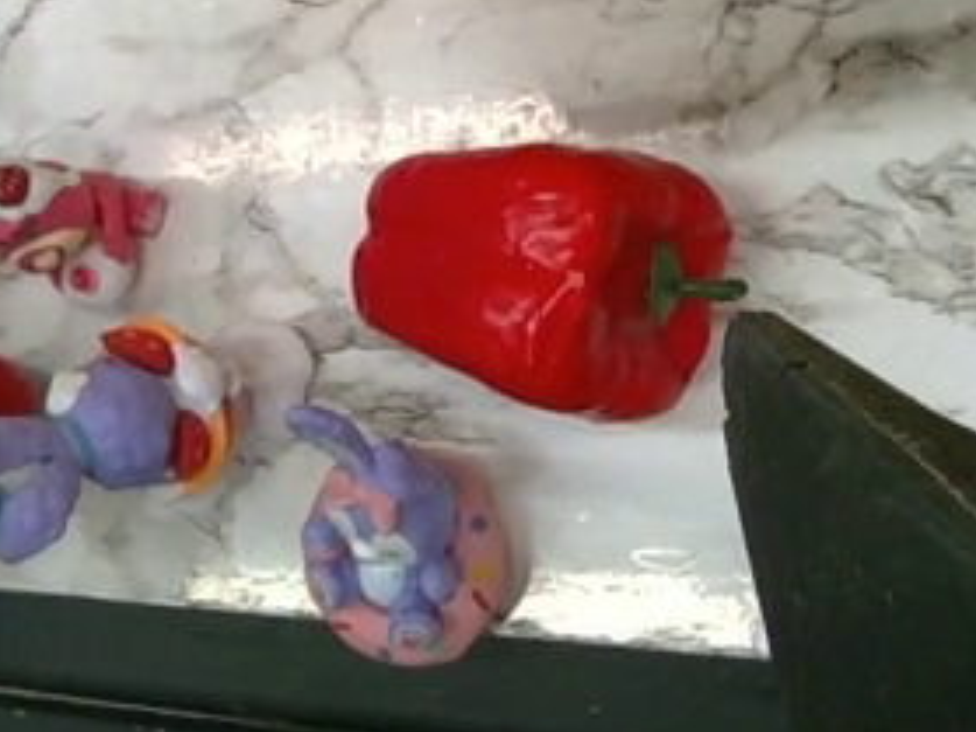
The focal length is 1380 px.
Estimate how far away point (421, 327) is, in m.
0.35
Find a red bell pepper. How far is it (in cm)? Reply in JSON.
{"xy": [554, 271], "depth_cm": 32.2}
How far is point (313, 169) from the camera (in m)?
0.43
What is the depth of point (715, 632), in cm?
36.8
